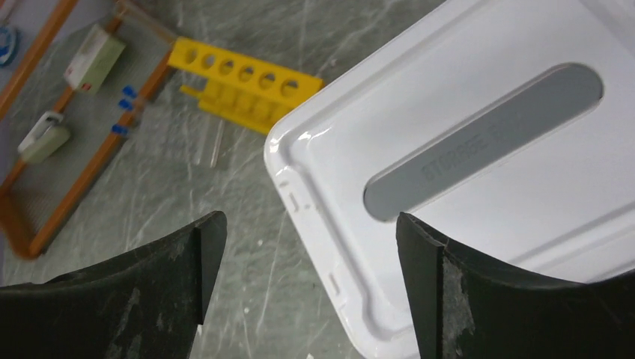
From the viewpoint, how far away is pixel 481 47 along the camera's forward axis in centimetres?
22.6

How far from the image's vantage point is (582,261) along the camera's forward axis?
0.619ft

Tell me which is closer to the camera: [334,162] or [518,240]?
[518,240]

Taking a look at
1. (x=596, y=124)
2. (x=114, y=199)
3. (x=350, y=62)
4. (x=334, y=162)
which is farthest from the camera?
(x=114, y=199)

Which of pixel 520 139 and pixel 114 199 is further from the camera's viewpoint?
pixel 114 199

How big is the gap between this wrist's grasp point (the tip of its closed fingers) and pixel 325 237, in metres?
0.104

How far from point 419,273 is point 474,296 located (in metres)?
0.040

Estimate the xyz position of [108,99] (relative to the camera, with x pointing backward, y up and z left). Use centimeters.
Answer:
(-60.0, 14.6, 40.1)

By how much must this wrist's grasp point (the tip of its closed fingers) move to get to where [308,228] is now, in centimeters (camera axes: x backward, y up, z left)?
(-11.0, -2.2, 0.6)

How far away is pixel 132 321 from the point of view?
80mm

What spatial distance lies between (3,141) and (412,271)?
94.3 cm

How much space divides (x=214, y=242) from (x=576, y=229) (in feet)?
0.665

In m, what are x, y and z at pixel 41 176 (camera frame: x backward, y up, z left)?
(-0.642, 0.002, 0.563)

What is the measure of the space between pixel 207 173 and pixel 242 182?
67mm

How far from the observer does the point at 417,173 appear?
0.231 meters

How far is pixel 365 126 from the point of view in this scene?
0.825 feet

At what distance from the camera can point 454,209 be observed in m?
0.217

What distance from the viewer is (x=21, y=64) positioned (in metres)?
0.435

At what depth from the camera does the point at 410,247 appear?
125 millimetres

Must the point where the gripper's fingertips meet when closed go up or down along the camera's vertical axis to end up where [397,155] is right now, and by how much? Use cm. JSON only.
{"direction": "up", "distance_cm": 3.5}

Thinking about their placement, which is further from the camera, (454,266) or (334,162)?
(334,162)

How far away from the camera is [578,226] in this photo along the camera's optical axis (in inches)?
7.44

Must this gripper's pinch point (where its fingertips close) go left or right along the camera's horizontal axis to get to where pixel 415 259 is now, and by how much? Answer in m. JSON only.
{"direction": "right", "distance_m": 0.040}

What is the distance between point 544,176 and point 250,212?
35.9cm

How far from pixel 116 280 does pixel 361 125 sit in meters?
0.205

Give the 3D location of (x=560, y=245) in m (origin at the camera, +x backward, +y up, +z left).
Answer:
(-0.191, -0.040, -0.141)

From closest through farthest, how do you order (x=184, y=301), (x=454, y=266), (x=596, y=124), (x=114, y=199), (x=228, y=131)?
(x=454, y=266) → (x=184, y=301) → (x=596, y=124) → (x=228, y=131) → (x=114, y=199)
